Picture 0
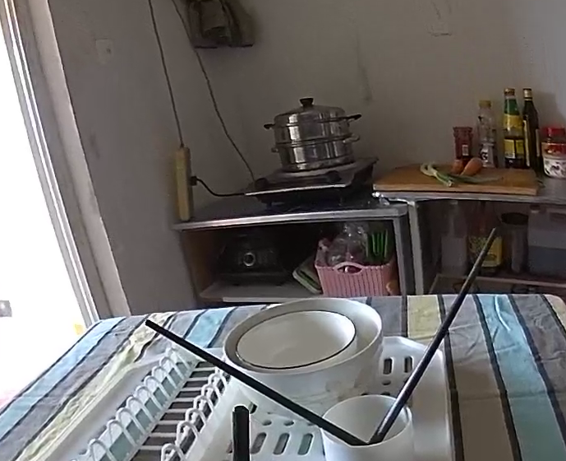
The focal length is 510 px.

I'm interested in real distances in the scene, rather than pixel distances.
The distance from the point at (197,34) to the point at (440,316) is 1.51 metres.
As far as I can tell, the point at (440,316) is 0.64 metres from the camera.
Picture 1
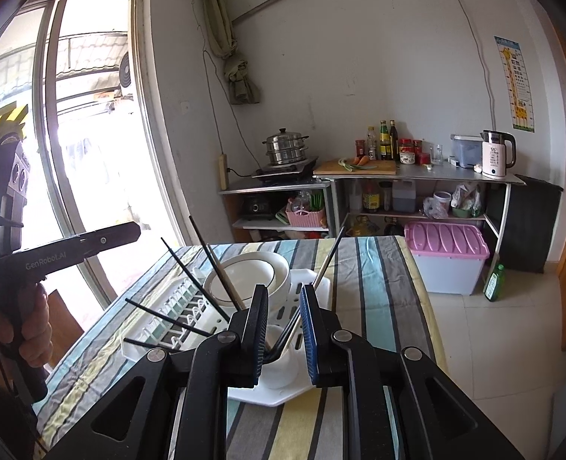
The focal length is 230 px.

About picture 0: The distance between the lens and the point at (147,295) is 1.50 metres.
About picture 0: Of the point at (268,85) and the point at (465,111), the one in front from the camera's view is the point at (465,111).
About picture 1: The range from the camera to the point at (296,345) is 0.31 metres.
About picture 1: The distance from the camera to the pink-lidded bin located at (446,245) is 1.05 metres.
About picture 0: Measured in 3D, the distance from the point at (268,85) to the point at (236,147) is 0.27 metres.
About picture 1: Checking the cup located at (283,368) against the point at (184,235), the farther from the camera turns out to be the point at (184,235).
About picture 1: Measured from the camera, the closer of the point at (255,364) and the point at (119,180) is the point at (255,364).
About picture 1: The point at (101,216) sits 2.29 metres from the camera.
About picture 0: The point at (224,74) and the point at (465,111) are 0.89 metres apart.
